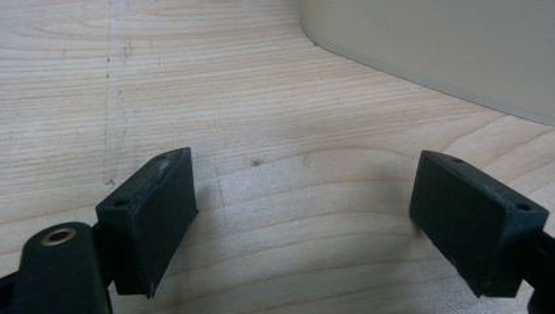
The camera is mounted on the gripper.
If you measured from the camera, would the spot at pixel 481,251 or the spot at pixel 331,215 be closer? spot at pixel 481,251
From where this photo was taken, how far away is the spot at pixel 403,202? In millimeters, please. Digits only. 103
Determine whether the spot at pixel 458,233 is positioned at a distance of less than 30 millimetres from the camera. no
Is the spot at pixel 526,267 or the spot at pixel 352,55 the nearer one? spot at pixel 526,267
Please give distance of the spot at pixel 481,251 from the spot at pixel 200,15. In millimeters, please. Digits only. 155
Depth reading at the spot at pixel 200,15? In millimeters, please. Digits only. 149
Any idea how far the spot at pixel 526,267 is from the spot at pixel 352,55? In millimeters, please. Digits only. 103
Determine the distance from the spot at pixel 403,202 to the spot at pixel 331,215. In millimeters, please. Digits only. 27
